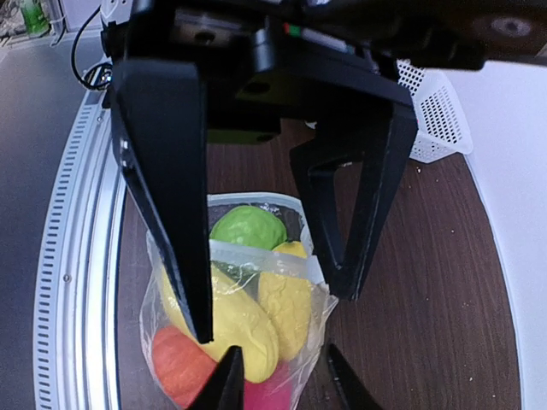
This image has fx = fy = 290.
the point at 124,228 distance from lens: 36.7 cm
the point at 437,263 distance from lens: 44.7 cm
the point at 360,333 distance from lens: 37.0 cm
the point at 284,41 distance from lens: 7.0 cm
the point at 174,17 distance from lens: 5.9 cm
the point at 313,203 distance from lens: 13.3 cm
